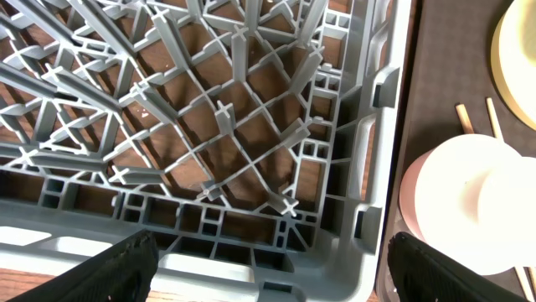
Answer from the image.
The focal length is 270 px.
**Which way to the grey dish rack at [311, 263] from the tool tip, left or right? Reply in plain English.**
Should be right.

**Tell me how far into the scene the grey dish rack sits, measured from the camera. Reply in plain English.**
That's 22.1 cm.

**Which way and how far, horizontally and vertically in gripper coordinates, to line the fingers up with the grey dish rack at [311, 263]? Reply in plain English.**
You'd move 3.5 cm right and 10.7 cm down.

